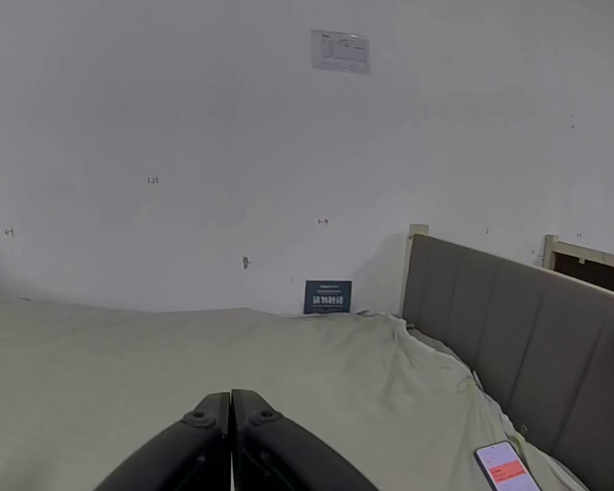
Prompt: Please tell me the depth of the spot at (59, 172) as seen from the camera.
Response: 1.003 m

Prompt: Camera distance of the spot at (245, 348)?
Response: 0.873 m

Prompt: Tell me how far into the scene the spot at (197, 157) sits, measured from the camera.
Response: 1.103 m

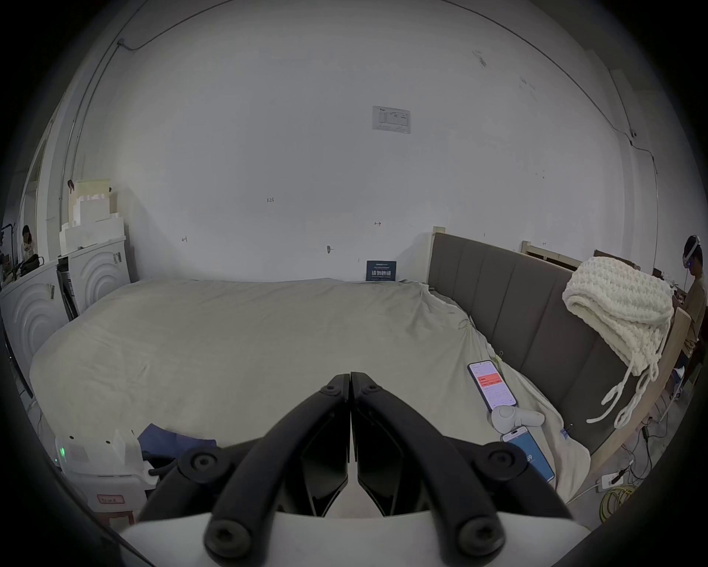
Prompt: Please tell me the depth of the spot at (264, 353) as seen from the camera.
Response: 0.532 m

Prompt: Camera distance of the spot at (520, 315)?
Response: 0.453 m

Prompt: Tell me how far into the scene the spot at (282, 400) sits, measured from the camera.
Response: 0.390 m

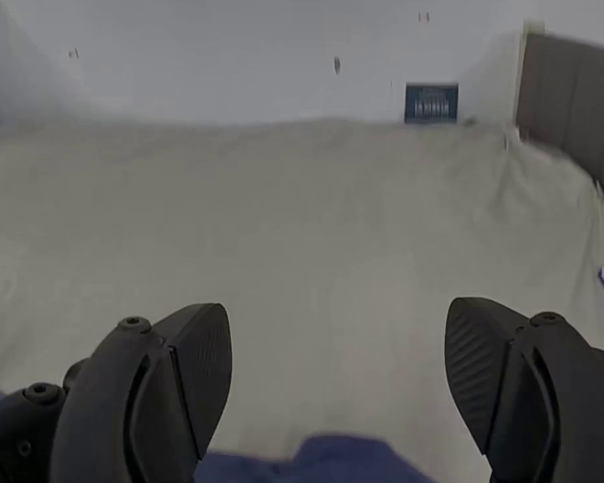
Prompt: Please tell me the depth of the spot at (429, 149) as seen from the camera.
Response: 0.866 m

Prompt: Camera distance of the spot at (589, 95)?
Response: 0.593 m

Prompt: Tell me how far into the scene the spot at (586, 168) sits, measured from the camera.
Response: 0.631 m

